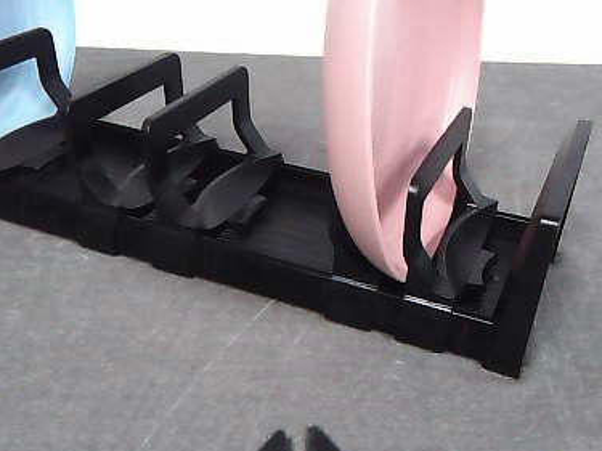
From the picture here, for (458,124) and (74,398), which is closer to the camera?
(74,398)

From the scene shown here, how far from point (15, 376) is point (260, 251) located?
124 millimetres

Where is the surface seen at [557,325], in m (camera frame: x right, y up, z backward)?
(0.126, -0.049, -0.354)

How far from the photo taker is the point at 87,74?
0.644 meters

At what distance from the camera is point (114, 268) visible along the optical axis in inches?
14.94

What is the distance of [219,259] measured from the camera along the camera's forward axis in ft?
1.193

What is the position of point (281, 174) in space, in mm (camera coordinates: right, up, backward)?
(-12, 32, -452)

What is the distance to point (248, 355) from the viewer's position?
1.058 ft

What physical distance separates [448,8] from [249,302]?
0.607 feet

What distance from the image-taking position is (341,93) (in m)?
0.264

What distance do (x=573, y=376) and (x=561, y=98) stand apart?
15.05 inches

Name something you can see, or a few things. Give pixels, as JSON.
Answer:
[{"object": "dish rack", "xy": [251, 241]}]

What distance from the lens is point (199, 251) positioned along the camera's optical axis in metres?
0.366

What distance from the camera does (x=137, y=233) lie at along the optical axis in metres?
0.378

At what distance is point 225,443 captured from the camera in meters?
0.276

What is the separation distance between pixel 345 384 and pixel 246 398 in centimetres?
4.4

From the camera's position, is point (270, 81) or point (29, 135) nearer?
point (29, 135)

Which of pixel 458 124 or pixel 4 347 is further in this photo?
pixel 458 124
